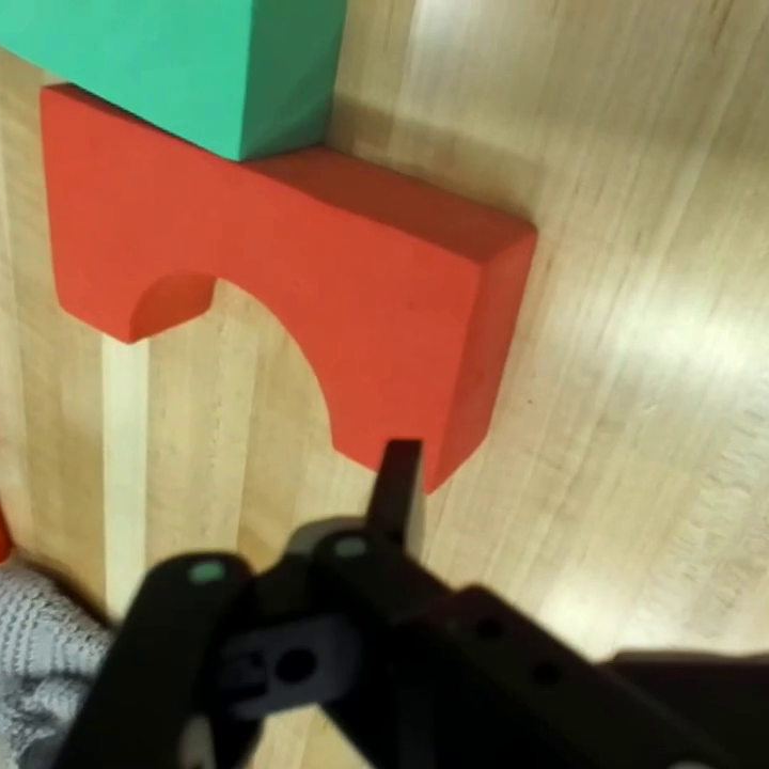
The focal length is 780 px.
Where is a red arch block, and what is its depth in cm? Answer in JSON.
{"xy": [383, 265], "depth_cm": 19.6}
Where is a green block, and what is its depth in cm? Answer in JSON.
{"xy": [218, 67], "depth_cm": 19.5}
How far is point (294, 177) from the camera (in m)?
0.20
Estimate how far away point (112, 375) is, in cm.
32.9
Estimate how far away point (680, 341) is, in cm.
20.7
